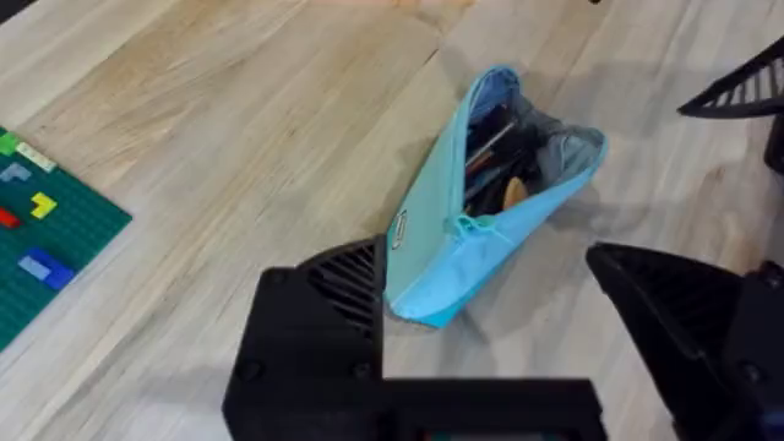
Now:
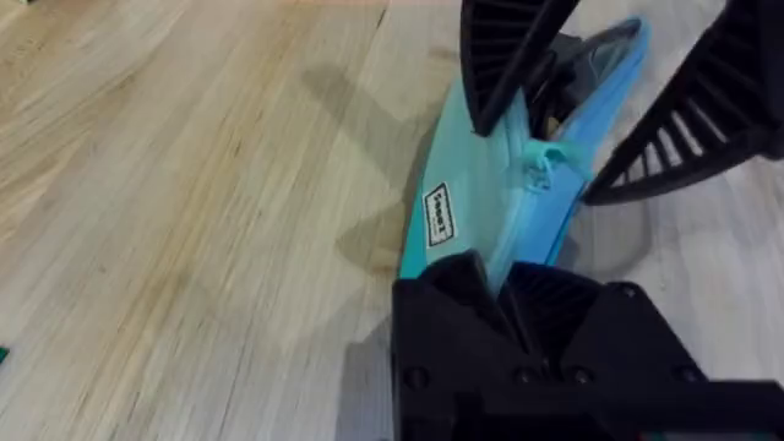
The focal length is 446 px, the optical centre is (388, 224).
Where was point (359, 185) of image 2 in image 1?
[365, 180]
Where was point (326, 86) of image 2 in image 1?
[369, 101]
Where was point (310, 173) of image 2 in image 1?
[335, 162]
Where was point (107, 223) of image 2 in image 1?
[201, 158]
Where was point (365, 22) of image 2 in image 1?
[417, 57]
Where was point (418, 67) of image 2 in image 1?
[442, 103]
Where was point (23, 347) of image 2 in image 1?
[140, 217]
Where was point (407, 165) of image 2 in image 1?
[403, 176]
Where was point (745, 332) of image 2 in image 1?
[596, 366]
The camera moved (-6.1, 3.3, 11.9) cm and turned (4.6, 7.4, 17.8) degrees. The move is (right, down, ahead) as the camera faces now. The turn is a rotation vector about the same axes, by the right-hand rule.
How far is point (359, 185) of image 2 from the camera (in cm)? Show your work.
In image 1: (365, 180)
Lens distortion: small
Corrected for the turn = (365, 180) rotated by (-4.6, -7.4, -17.8) degrees = (301, 233)
Shift in x = 301 − 359 = -58 px
Pixels from centre = 301 − 388 = -87 px
Depth = (focal length × move right − pixels from centre × move ahead) ÷ shift = (446 × (-6.1) − (-87) × 11.9) ÷ (-58) = (-2720.6 − (-1035.3)) ÷ (-58) = -1685.3 ÷ (-58) = 29.1 cm
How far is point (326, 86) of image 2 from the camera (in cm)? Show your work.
In image 1: (369, 101)
Lens distortion: small
Corrected for the turn = (369, 101) rotated by (-4.6, -7.4, -17.8) degrees = (281, 157)
Shift in y = 157 − 86 = 71 px
Pixels from centre = 157 − 224 = -67 px
Depth = (focal length × move down − pixels from centre × move ahead) ÷ shift = (446 × 3.3 − (-67) × 11.9) ÷ 71 = (1471.8 − (-797.3)) ÷ 71 = 2269.1 ÷ 71 = 32.0 cm
